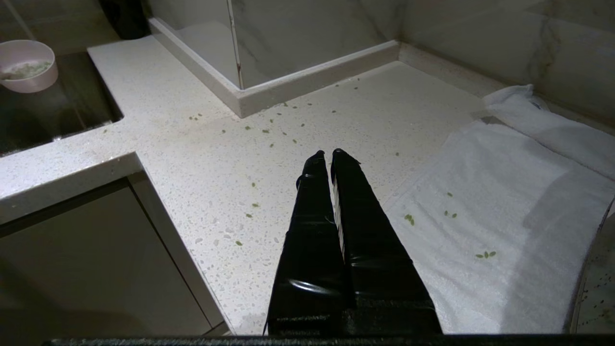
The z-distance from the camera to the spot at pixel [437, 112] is 22.1 in.
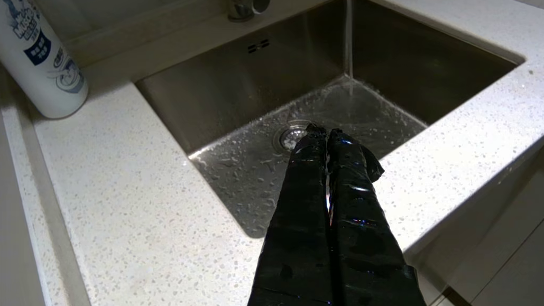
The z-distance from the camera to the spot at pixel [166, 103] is 25.4 in.
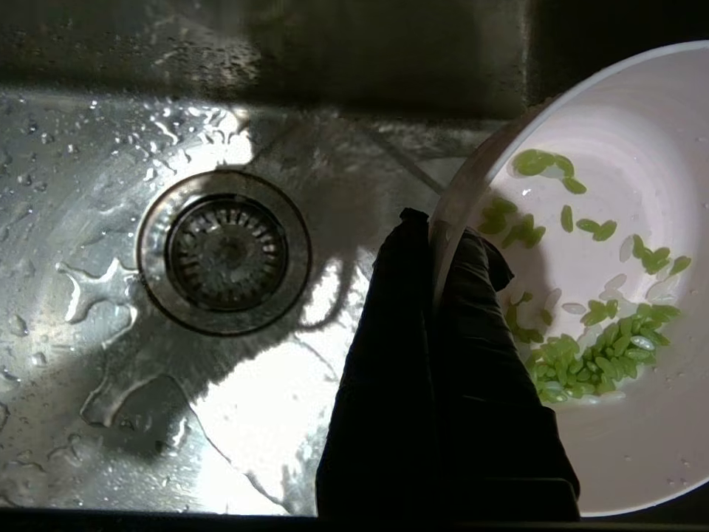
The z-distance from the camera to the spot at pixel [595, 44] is 9.2 in.
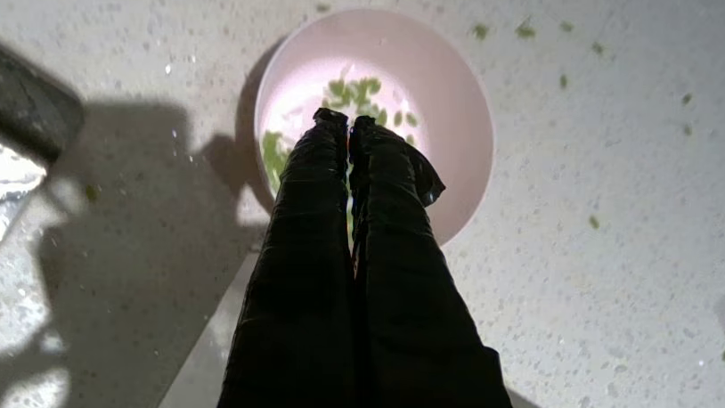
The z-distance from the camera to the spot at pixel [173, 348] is 10.9 in.
